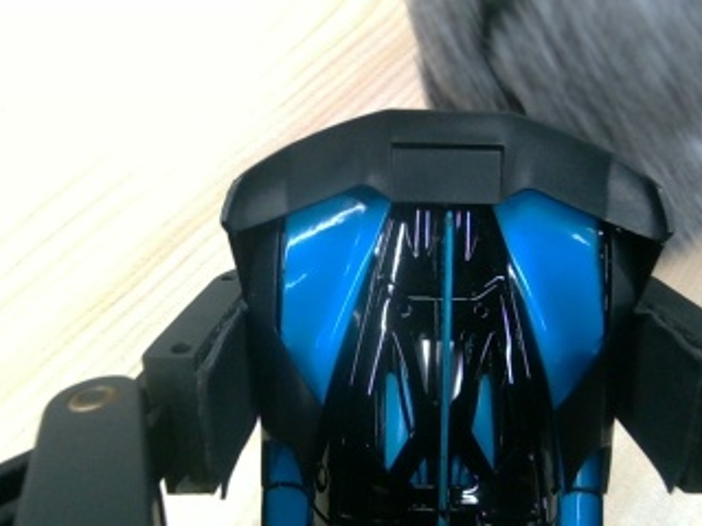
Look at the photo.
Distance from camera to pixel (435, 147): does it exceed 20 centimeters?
No

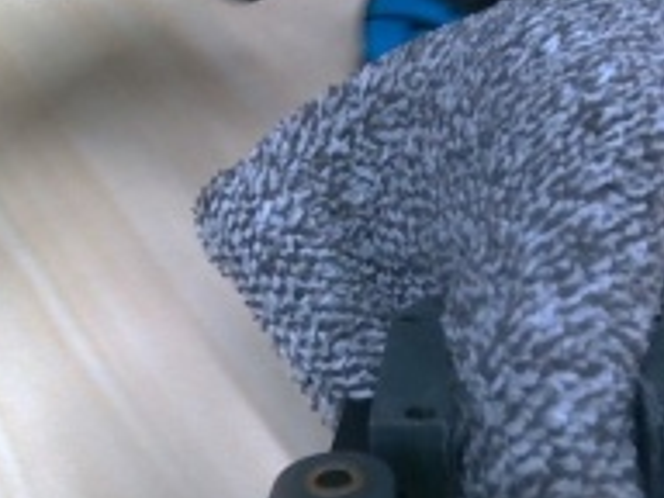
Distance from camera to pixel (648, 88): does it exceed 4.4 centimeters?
Yes

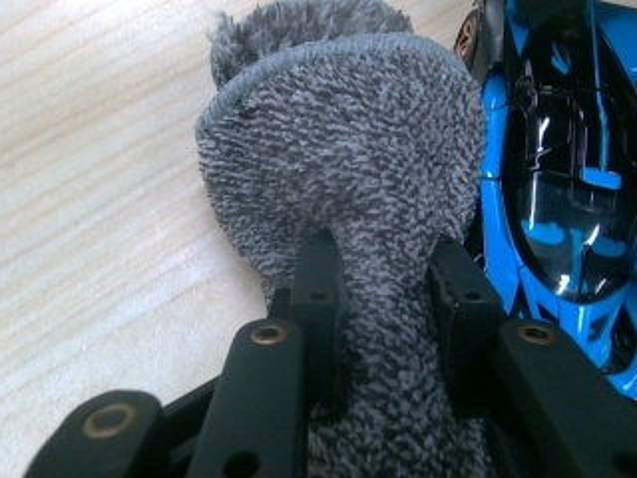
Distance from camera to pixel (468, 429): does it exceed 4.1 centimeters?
Yes

